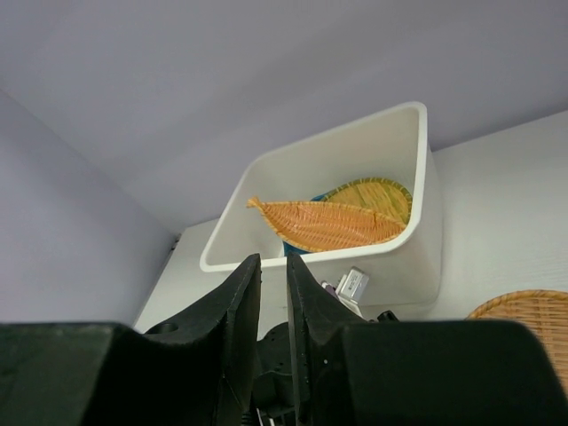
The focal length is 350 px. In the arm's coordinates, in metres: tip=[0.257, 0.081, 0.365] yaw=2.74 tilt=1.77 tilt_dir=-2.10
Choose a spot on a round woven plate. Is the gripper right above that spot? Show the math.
Round woven plate: pixel (541, 310)
Spot straight below the gripper: below the image
Gap right in the image ≈ 0.126 m
Gap up in the image ≈ 0.132 m
Image right, in the arm's axes = (cos(yaw), sin(yaw)) = (cos(2.74), sin(2.74)) = (-0.920, 0.391)
Image up, in the arm's axes = (-sin(yaw), cos(yaw)) = (-0.391, -0.920)
Move = gap right · image right + gap up · image up = 0.126 · (-0.920, 0.391) + 0.132 · (-0.391, -0.920) = (-0.168, -0.072) m
Target = tip + move = (0.257, 0.081) + (-0.168, -0.072) = (0.089, 0.009) m
Length of the move = √((-0.168)² + (-0.072)²) = 0.183 m
Lined up (within 0.02 m)? 0.183 ≥ 0.02, so no
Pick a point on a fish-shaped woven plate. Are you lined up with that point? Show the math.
Fish-shaped woven plate: pixel (312, 225)
Spot straight below the gripper: below the image
Gap right in the image ≈ -0.086 m
Gap up in the image ≈ 0.318 m
Image right, in the arm's axes = (cos(yaw), sin(yaw)) = (cos(2.74), sin(2.74)) = (-0.920, 0.391)
Image up, in the arm's axes = (-sin(yaw), cos(yaw)) = (-0.391, -0.920)
Move = gap right · image right + gap up · image up = -0.086 · (-0.920, 0.391) + 0.318 · (-0.391, -0.920) = (-0.045, -0.326) m
Target = tip + move = (0.257, 0.081) + (-0.045, -0.326) = (0.212, -0.245) m
Length of the move = √((-0.045)² + (-0.326)²) = 0.329 m
Lined up (within 0.02 m)? 0.329 ≥ 0.02, so no
